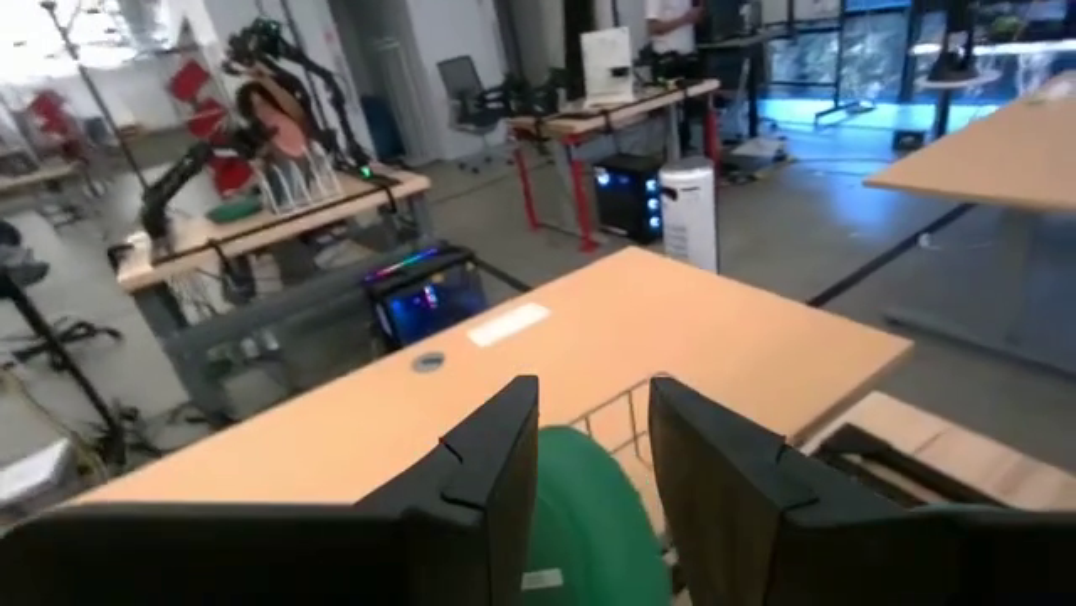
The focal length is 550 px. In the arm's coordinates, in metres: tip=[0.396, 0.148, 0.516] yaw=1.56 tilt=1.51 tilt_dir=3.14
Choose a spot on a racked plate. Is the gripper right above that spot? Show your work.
Racked plate: at (580, 522)
Going straight down, the gripper lands: below the picture
Gap right in the picture ≈ -0.015 m
Gap up in the picture ≈ 0.219 m
Picture right, in the arm's axes = (cos(yaw), sin(yaw)) = (cos(1.56), sin(1.56)) = (0.011, 1.000)
Picture up, in the arm's axes = (-sin(yaw), cos(yaw)) = (-1.000, 0.011)
Move = gap right * picture right + gap up * picture up = -0.015 * (0.011, 1.000) + 0.219 * (-1.000, 0.011) = (-0.219, -0.013) m
Goal = tip + move = (0.396, 0.148) + (-0.219, -0.013) = (0.177, 0.135) m
Distance to move = sqrt((-0.219)^2 + (-0.013)^2) = 0.219 m
Lined up (within 0.02 m)? 0.219 >= 0.02, so no
